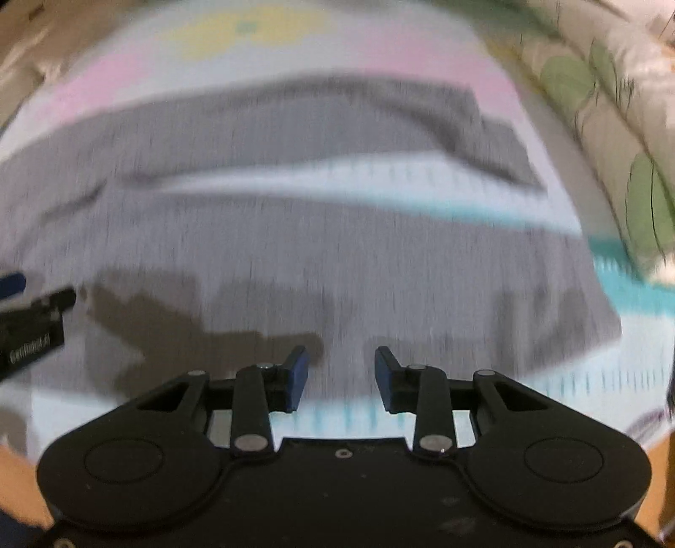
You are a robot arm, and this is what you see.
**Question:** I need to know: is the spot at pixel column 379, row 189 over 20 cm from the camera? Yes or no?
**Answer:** Yes

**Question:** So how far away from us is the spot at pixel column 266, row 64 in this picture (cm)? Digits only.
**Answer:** 38

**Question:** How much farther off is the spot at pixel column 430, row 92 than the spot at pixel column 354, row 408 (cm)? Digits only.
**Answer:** 9

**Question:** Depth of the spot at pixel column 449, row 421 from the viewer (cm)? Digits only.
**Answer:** 6

